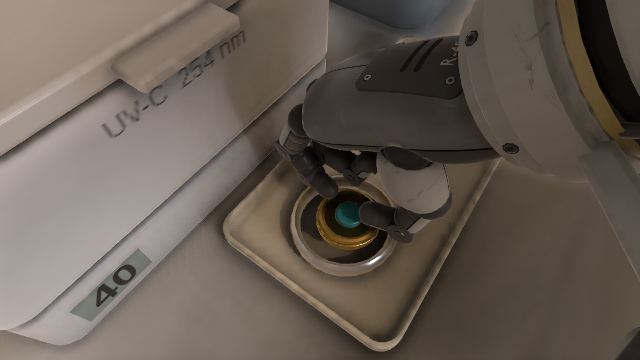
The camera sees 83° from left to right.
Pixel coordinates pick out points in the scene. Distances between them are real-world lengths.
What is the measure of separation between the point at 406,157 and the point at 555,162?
0.047 meters

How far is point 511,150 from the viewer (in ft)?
0.310

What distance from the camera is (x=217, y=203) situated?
0.767ft

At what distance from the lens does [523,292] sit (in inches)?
8.22

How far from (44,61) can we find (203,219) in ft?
0.425

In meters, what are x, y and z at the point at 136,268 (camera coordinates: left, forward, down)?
(0.100, 0.197, 0.048)

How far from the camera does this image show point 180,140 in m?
0.176

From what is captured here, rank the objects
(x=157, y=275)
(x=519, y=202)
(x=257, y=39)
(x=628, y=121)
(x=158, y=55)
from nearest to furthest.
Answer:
1. (x=628, y=121)
2. (x=158, y=55)
3. (x=257, y=39)
4. (x=157, y=275)
5. (x=519, y=202)

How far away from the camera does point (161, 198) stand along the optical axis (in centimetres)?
18.6

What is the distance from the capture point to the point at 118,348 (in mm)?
190

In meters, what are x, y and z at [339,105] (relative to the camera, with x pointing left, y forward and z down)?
(-0.007, 0.134, -0.027)

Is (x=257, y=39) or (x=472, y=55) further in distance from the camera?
(x=257, y=39)

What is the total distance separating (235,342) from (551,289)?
181 millimetres

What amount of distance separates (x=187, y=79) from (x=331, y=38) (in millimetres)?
209

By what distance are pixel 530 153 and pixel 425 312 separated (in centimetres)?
13.9

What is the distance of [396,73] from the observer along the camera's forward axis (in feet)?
0.404

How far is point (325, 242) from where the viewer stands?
22.1 centimetres

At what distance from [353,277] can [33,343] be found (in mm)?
174

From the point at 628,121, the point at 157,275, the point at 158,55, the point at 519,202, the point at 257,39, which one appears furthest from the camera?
the point at 519,202

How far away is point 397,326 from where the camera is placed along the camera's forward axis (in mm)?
194

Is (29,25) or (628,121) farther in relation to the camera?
(29,25)

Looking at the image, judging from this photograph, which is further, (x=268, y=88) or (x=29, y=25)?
(x=268, y=88)

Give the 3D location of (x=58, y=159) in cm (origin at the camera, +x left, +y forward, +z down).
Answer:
(9.3, 12.9, -0.7)
